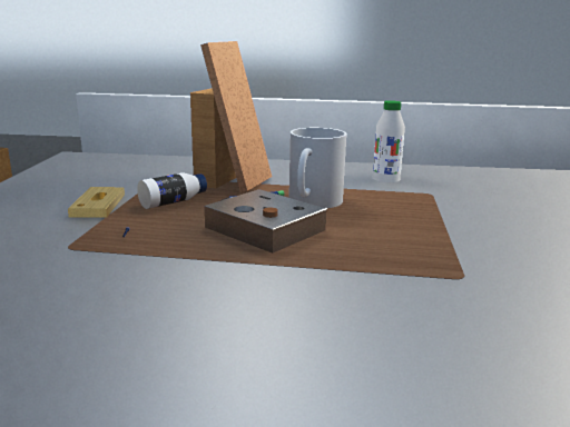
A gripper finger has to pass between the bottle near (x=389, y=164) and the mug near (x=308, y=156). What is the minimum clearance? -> 5 in.
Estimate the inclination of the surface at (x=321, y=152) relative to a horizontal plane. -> 90°.
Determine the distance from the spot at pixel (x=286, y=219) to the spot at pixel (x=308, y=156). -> 6 in.
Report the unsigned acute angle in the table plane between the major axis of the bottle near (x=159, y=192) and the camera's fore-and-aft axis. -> 49°.
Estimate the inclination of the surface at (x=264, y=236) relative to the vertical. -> 0°.
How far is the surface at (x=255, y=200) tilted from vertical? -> 90°.
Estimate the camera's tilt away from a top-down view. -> 70°.
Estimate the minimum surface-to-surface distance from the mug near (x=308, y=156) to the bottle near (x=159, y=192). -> 5 in.
